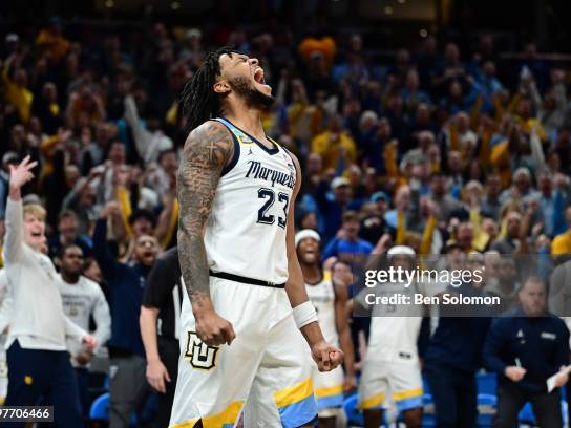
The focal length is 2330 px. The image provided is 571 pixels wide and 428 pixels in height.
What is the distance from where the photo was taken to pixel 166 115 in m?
33.9

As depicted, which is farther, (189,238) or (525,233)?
(525,233)

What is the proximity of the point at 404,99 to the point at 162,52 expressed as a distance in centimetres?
385

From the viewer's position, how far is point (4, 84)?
31672 mm

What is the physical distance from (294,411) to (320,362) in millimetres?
391

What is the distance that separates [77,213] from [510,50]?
19895 millimetres

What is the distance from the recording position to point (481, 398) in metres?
22.1

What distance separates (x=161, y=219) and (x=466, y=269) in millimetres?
5466

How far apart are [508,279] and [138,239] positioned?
3385 millimetres

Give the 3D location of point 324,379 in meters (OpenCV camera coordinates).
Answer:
(0.34, 1.43, 20.08)

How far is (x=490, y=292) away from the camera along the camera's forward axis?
18.3m

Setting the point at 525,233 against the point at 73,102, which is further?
the point at 73,102

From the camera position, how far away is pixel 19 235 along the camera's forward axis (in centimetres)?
1620

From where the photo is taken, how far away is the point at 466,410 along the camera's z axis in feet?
66.8

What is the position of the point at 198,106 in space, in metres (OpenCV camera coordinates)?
(-0.39, -0.49, 10.61)

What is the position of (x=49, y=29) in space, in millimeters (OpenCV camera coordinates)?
(-3592, -2808, 35484)

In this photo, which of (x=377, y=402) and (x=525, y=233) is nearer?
(x=377, y=402)

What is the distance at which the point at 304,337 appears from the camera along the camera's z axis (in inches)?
419

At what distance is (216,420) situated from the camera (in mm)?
9626

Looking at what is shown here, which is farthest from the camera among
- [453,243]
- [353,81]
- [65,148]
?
[353,81]

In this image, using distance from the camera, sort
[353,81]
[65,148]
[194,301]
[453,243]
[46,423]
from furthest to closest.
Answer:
[353,81], [65,148], [453,243], [46,423], [194,301]

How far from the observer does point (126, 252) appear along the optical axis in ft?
75.8

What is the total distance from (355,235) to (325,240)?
2.89m
